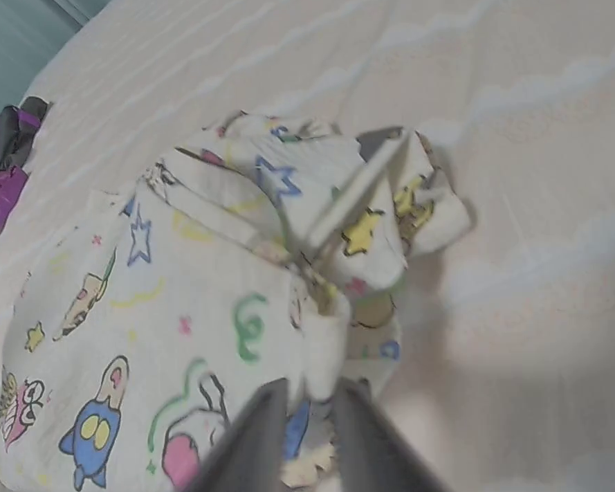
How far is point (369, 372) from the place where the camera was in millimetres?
118

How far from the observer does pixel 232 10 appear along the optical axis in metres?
0.343

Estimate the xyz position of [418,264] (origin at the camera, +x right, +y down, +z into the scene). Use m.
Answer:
(0.042, 0.008, 0.135)

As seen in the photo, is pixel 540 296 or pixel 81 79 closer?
pixel 540 296

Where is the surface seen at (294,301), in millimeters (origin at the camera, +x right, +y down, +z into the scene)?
(-4, 16, 105)

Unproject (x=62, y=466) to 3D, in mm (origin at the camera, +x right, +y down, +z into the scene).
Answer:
(-107, 101, 128)

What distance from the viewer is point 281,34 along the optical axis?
0.262m

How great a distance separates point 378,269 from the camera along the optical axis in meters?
0.125

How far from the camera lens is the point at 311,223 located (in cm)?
13.1

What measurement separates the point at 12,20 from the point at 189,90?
1743 millimetres

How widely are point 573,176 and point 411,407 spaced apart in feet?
0.342

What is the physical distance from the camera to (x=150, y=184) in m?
0.141

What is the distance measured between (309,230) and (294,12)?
239 mm

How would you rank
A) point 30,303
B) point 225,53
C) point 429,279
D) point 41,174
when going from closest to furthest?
point 429,279
point 30,303
point 225,53
point 41,174

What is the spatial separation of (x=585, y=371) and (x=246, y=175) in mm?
143

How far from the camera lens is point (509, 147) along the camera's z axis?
0.136m

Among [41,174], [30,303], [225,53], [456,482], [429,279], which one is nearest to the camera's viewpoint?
[456,482]

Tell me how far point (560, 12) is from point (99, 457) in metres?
0.301

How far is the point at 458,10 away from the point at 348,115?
0.319 feet

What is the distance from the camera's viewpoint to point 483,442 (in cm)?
9.6

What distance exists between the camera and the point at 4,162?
1.785 feet

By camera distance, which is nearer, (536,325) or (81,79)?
(536,325)

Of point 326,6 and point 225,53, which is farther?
point 225,53
